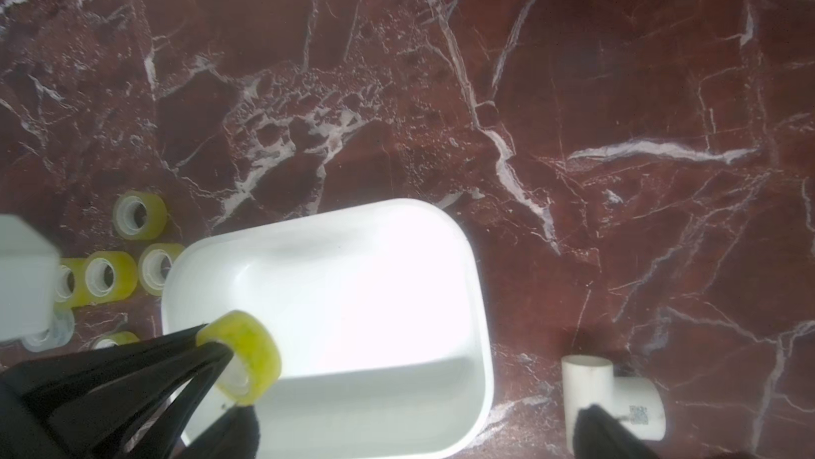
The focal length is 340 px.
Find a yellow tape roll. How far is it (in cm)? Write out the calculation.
Position in the image: (253, 369)
Opposite edges: (220, 318), (261, 394)
Apparent span = √((261 - 220)² + (394 - 318)²) = 86 px
Physical span ≈ 4.6 cm
Depth = focal length · physical span / apparent span = 340 · 4.6 / 86 = 18.2 cm
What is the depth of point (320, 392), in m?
0.30
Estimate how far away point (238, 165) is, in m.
0.33
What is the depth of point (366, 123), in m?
0.31
